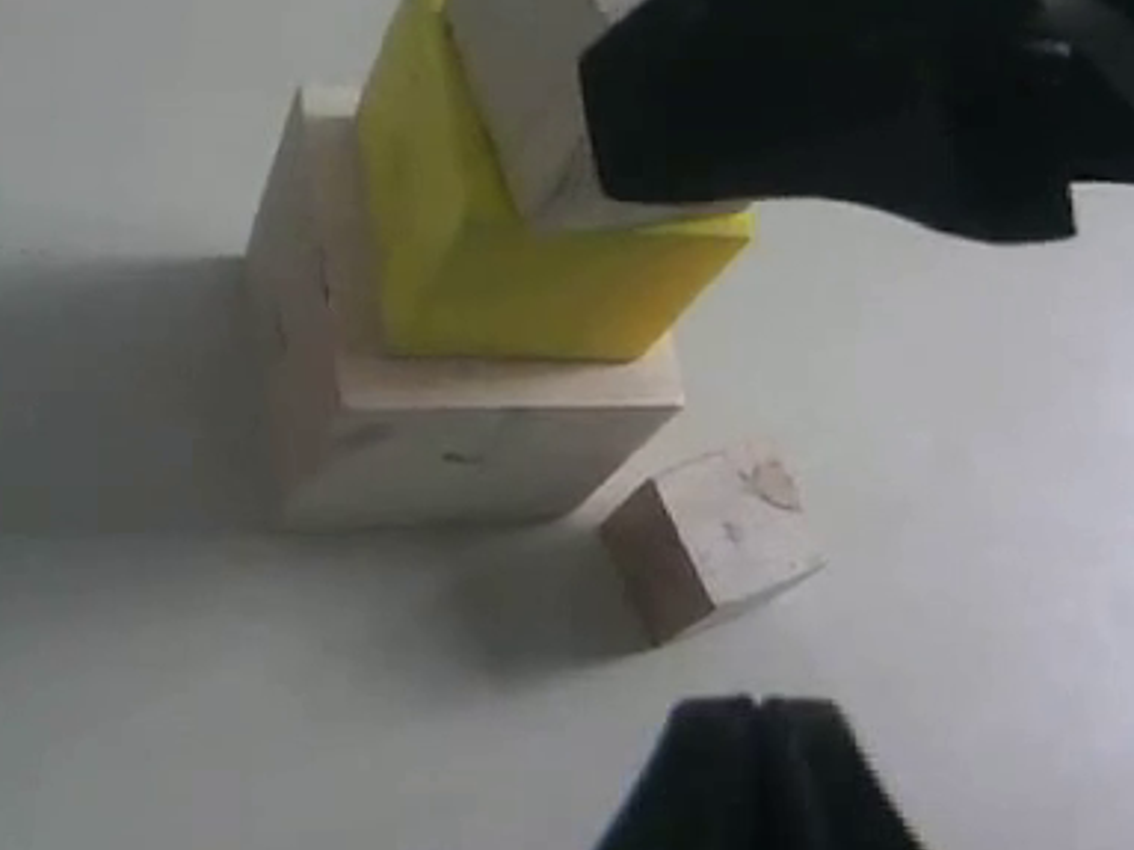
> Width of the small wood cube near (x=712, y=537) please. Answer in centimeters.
5.3 centimeters.
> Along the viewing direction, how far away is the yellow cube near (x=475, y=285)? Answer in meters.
0.290 meters.
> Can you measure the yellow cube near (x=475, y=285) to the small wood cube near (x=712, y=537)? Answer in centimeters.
11.5 centimeters.
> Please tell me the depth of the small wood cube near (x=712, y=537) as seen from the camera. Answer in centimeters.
37.9 centimeters.
